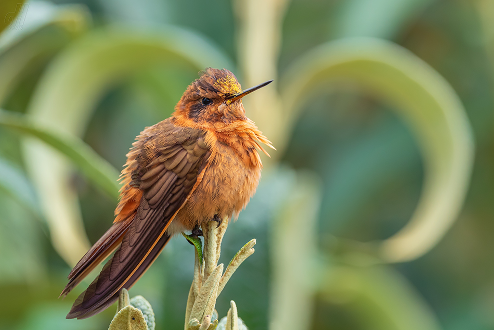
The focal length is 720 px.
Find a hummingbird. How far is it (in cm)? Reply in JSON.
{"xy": [174, 184], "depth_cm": 23.7}
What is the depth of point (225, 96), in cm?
24.7
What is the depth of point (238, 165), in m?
0.258
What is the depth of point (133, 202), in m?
0.240
